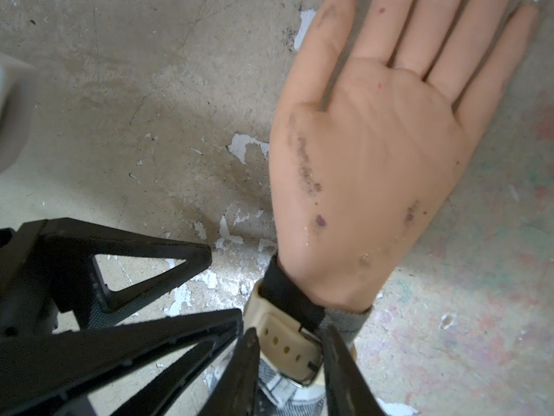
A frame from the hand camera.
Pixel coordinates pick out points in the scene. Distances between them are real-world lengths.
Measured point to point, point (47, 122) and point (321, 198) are 10 inches apart.
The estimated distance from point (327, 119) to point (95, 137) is 7 inches.
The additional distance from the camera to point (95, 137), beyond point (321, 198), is 4 inches.
